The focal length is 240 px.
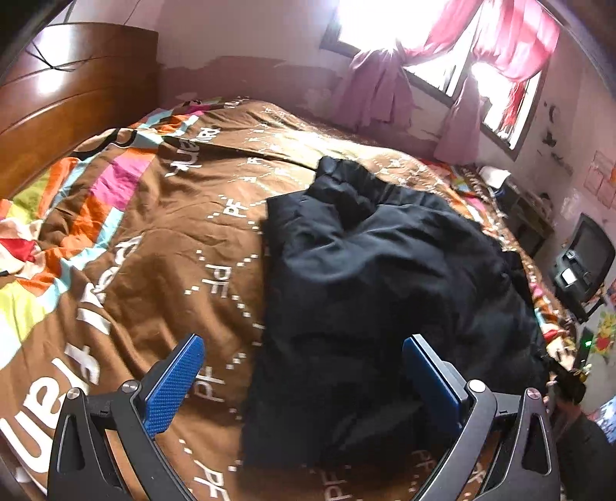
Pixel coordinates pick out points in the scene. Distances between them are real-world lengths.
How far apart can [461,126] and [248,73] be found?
4.346ft

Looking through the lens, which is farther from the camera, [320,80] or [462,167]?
[462,167]

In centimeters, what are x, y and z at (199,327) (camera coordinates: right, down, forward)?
(-9.0, 5.1, 18.9)

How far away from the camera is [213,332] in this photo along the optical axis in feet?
0.630

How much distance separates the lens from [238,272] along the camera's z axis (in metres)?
0.228

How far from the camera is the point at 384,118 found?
1067mm

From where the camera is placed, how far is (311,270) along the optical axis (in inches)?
7.00

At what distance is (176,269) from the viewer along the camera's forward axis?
210 millimetres

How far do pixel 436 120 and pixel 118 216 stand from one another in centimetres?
165.3

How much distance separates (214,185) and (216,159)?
15.2 cm

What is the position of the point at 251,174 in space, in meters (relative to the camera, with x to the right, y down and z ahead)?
(-0.087, -0.161, 0.378)

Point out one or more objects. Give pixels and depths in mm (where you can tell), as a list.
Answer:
- wooden headboard (65,96)
- black chair (581,262)
- large black garment (377,293): 172 mm

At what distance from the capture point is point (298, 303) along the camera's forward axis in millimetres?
168

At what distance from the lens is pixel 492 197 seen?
1136 millimetres

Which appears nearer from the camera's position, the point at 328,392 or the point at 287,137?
the point at 328,392

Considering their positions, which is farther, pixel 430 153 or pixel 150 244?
pixel 430 153

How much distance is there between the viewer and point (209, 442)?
0.469 ft

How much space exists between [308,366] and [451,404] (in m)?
0.108
